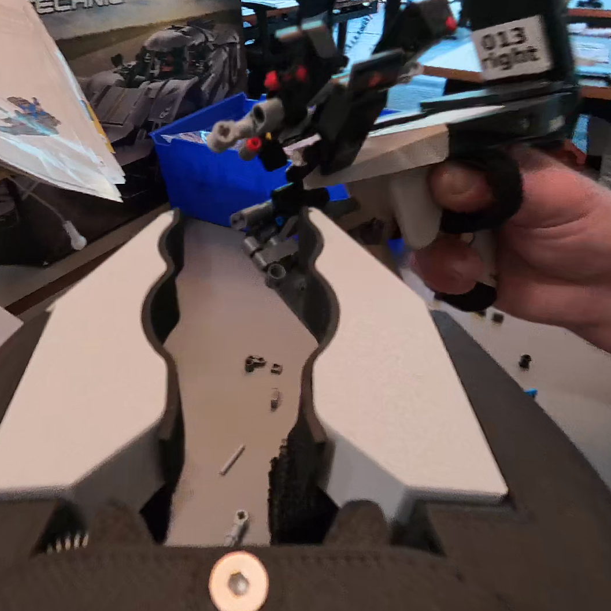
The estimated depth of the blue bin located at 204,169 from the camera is 19.3 inches.
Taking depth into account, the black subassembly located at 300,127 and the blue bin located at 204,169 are 14.1 inches apart.
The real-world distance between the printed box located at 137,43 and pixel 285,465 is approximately 17.7 inches.
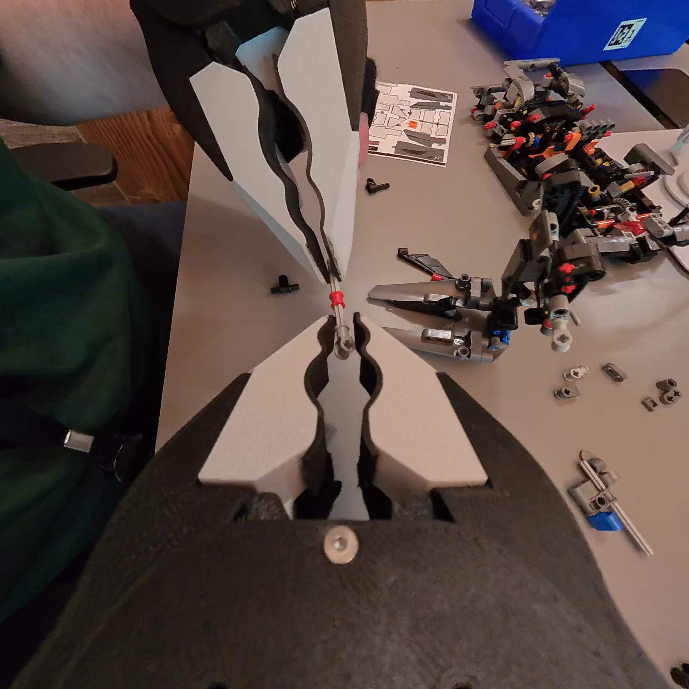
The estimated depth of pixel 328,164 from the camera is 5.0 inches.
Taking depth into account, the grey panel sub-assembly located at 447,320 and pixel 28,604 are 14.2 inches apart.
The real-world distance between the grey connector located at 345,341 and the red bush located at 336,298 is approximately 0.9 inches.
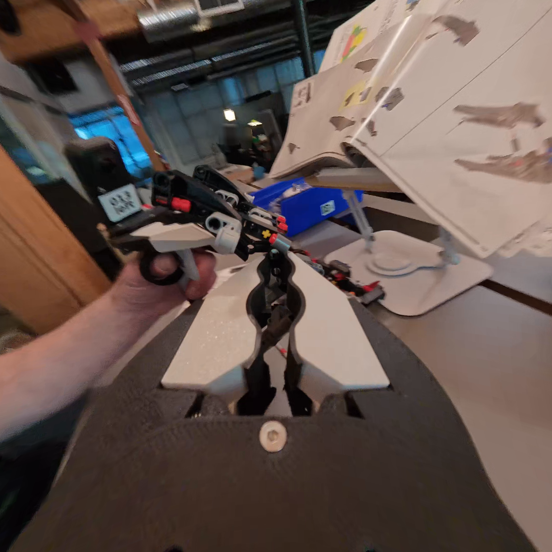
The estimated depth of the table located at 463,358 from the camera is 9.9 inches.
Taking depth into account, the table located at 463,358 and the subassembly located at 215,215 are 11.6 inches apart.
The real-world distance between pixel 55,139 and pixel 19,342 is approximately 152.7 inches.
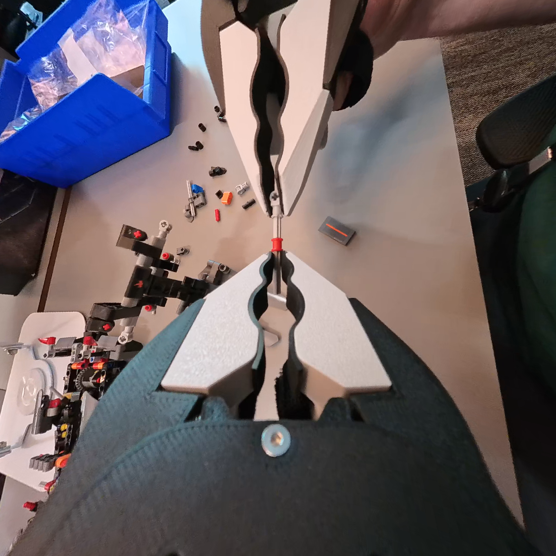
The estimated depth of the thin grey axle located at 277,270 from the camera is 5.4 inches.
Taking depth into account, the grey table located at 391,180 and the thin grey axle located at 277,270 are 6.2 inches apart.
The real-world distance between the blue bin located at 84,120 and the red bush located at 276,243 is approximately 14.1 inches.
